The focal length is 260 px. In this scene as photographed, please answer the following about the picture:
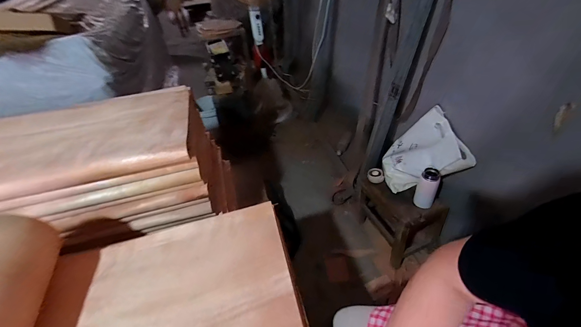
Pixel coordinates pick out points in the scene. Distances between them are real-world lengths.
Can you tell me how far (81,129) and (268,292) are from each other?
2.707ft

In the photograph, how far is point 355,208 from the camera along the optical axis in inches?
54.24

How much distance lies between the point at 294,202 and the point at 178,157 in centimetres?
83.7

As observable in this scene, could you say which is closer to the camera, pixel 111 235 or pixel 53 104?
pixel 111 235

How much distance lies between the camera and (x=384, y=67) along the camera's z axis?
128.2cm

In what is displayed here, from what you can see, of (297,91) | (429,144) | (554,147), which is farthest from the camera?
(297,91)

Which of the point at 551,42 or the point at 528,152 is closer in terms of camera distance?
the point at 551,42

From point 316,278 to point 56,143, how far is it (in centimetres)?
105.9

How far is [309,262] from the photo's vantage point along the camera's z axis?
114.9 cm

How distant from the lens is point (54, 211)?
29.31 inches

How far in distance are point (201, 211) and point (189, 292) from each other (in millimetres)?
328

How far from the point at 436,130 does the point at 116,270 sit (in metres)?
1.089

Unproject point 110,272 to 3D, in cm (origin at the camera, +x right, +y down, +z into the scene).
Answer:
(-44.7, 27.0, 64.4)

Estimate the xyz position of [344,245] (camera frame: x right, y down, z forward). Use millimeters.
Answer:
(259, 392, 1247)

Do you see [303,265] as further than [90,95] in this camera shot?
No

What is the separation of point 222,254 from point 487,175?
83.9cm

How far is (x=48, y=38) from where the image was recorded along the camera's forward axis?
1389 millimetres

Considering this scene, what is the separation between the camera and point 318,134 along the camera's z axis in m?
1.903

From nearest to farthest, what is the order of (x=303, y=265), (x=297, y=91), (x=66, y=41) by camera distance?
1. (x=303, y=265)
2. (x=66, y=41)
3. (x=297, y=91)

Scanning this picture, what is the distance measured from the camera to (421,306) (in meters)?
0.404

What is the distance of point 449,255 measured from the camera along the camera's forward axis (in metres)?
0.407

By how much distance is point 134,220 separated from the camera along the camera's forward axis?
853 millimetres

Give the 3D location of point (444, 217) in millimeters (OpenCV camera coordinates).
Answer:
(587, 203, 987)
